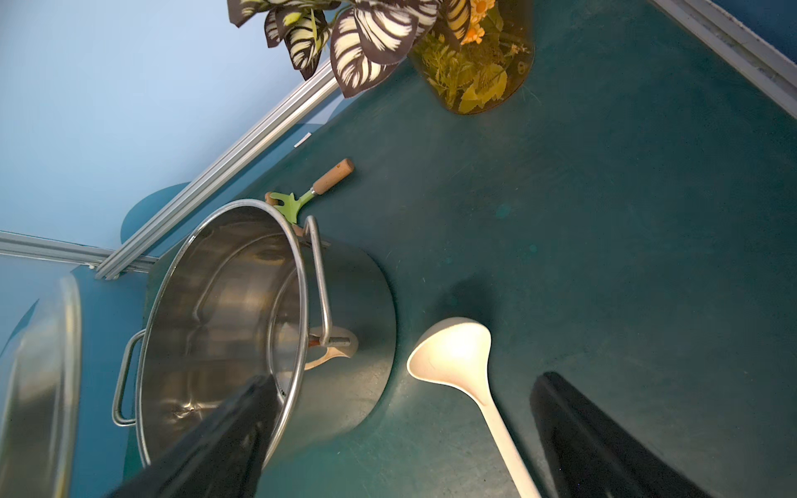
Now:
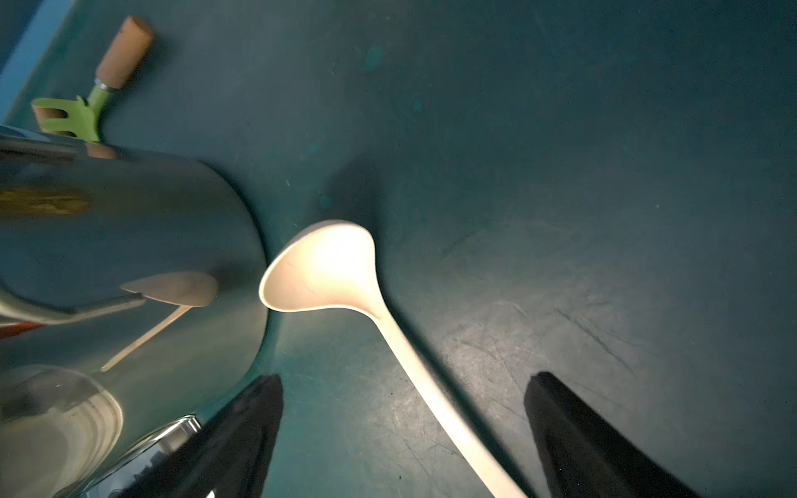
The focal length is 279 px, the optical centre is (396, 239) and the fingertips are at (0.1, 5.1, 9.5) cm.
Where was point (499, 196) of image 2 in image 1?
[597, 329]
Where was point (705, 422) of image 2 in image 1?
out of view
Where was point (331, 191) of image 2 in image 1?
[457, 293]
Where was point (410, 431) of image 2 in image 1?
out of view
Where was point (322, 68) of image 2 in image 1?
[464, 210]
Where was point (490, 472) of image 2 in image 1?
out of view
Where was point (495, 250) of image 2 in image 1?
[592, 373]
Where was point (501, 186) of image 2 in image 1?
[599, 322]
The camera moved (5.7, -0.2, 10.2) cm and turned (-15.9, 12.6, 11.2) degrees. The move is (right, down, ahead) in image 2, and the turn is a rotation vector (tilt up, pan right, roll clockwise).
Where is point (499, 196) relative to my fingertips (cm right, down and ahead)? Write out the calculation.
Match in image 1: (597, 329)
Lens distortion: small, but non-square pixels can throw off triangulation
Depth ≈ 20.7 cm
Right of the camera ≈ 7.6 cm
Down from the camera ≈ -3.0 cm
From the fingertips = (right, down, depth) − fingertips = (7.6, -3.0, 20.7) − (0.1, 5.1, 9.5) = (7.5, -8.1, 11.2) cm
Between the fingers? no
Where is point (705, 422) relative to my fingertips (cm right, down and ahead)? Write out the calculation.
Match in image 1: out of view, so can't triangulate
Depth ≈ 17.6 cm
Right of the camera ≈ 19.5 cm
Down from the camera ≈ 10.8 cm
From the fingertips = (right, down, depth) − fingertips = (19.5, 10.8, 17.6) − (0.1, 5.1, 9.5) = (19.4, 5.7, 8.1) cm
Between the fingers? no
